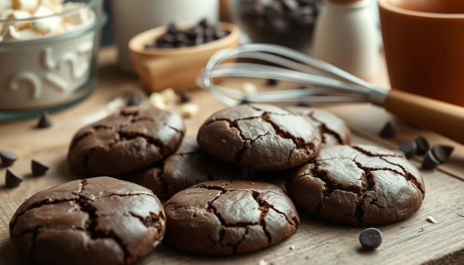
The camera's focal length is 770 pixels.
- measured depth of the chocolate crinkle cookie near <358, 185> (mm): 386
- measured depth of the wooden bowl near <176, 58> (mm): 541
- measured depth of the spot at pixel <154, 2> (mm): 572
- measured depth of the spot at pixel <2, 73> (mm): 489
- measured depth of the spot at pixel <258, 20> (mm): 572
- measured depth of the spot at pixel <256, 12> (mm): 569
- real distance the wooden bowl near <176, 58> to the chocolate crinkle cookie near <358, 185> (mm): 202
